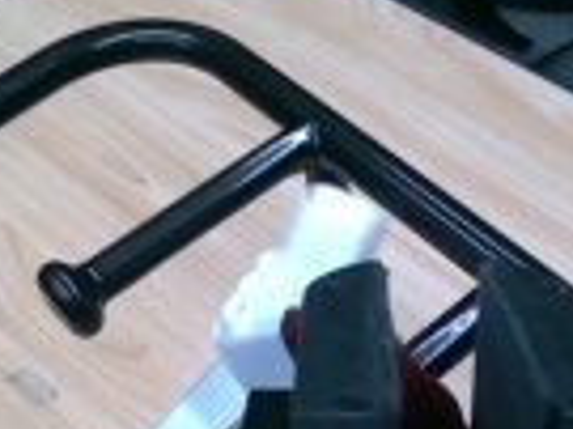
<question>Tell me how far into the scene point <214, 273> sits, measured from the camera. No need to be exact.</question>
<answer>Seen from the camera, point <214, 273> lies at a depth of 0.38 meters.</answer>
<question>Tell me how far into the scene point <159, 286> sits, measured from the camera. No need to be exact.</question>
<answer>Seen from the camera, point <159, 286> lies at a depth of 0.38 meters.</answer>
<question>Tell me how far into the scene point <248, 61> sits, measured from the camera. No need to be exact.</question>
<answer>Seen from the camera, point <248, 61> lies at a depth of 0.17 meters.</answer>
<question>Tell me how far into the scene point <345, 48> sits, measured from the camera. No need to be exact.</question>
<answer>Seen from the camera, point <345, 48> lies at a depth of 0.48 meters.</answer>
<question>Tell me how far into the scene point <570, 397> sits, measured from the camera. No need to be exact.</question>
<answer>Seen from the camera, point <570, 397> lies at a depth of 0.07 meters.</answer>
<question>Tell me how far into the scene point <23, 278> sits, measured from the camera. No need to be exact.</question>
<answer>Seen from the camera, point <23, 278> lies at a depth of 0.39 meters.</answer>
